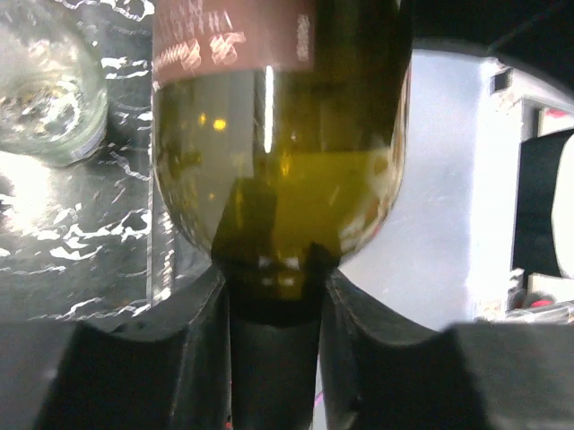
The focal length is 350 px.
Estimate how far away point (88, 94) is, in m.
0.203
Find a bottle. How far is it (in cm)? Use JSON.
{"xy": [282, 94], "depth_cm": 7.7}
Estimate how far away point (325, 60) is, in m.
0.077
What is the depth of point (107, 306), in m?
0.340
